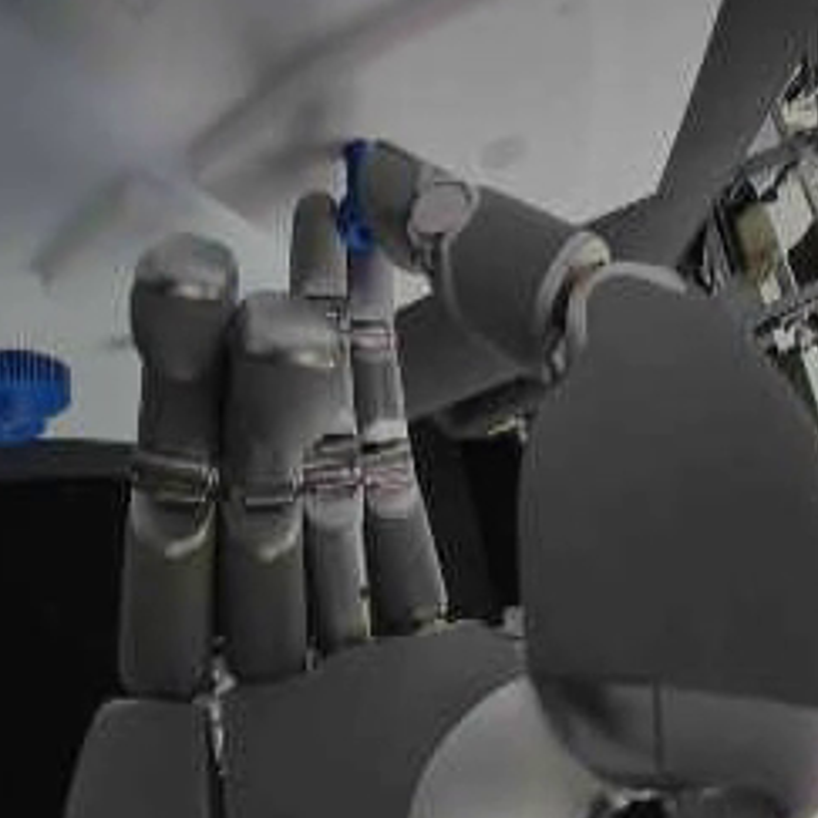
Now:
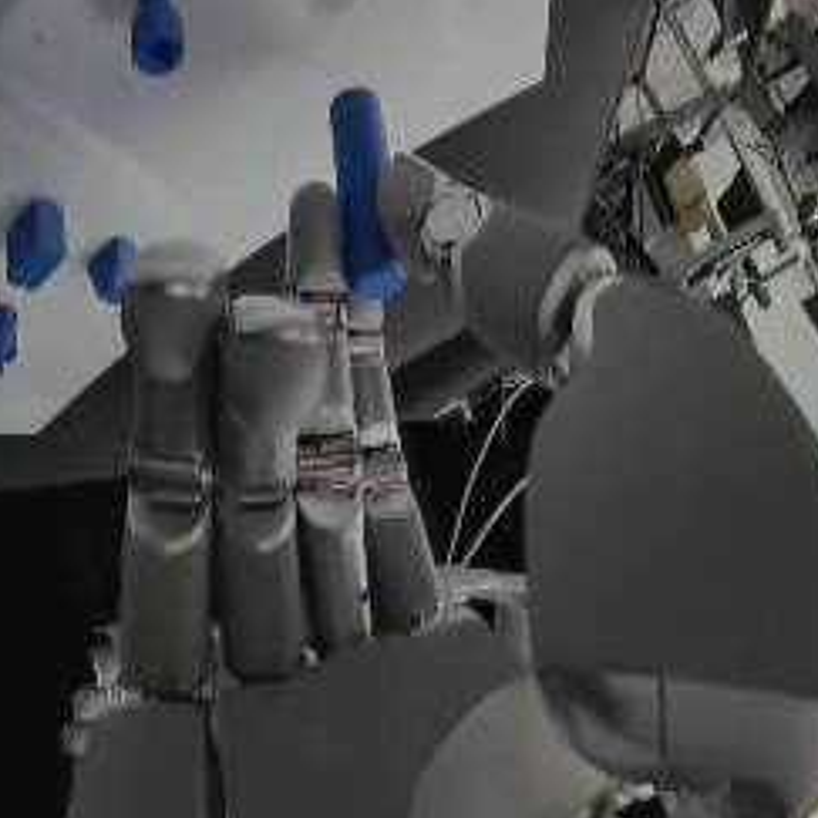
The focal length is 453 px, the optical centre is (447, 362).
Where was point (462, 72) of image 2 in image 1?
[590, 193]
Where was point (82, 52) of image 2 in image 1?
[277, 185]
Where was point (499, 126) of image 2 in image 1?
[610, 227]
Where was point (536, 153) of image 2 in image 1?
[636, 243]
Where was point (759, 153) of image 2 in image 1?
out of view
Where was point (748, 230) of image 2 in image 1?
out of view
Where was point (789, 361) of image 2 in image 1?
out of view
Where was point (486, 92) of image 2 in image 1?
[605, 205]
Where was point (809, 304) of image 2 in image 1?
out of view
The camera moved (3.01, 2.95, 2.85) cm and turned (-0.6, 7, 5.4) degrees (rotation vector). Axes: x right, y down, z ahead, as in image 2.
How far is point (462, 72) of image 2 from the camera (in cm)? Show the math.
In image 1: (590, 193)
Lens distortion: too large to triangulate
Depth ~ 18.3 cm
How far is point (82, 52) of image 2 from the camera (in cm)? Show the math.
In image 1: (277, 185)
Lens distortion: too large to triangulate
Depth ~ 8.6 cm
